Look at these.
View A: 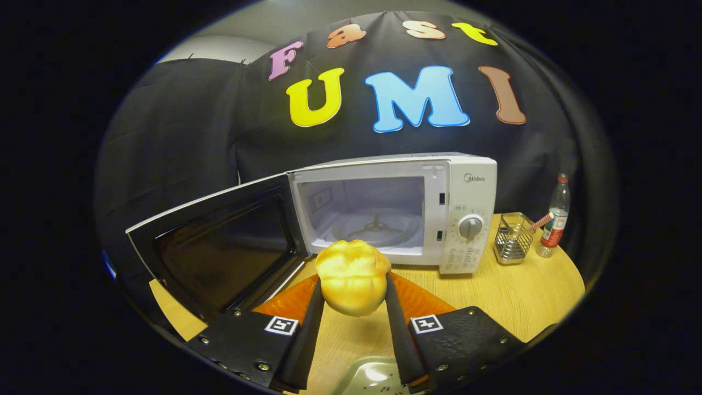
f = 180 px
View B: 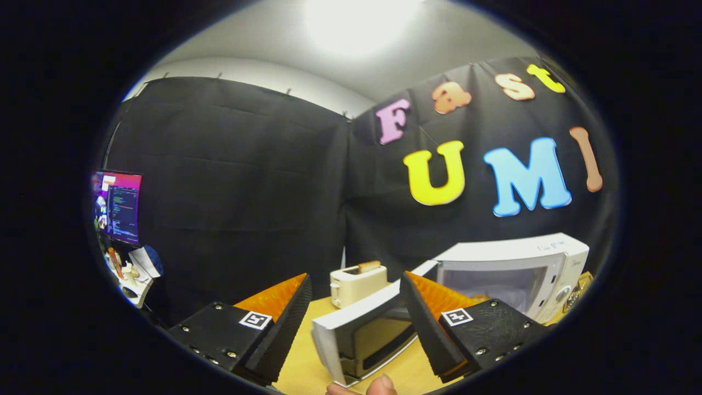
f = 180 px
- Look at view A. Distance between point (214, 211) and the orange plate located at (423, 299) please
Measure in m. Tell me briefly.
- Estimated: 0.249 meters.
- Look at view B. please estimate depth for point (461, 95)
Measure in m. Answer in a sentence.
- I'd estimate 0.653 meters.
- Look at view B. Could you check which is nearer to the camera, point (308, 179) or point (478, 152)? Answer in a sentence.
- Point (478, 152) is closer to the camera.
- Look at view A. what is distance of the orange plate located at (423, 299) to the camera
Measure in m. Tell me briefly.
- Close to 0.094 meters.
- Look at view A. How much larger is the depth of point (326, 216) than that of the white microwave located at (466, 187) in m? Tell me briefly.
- Around 0.236 meters deeper.
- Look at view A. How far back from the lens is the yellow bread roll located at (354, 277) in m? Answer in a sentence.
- It's 0.122 meters away.
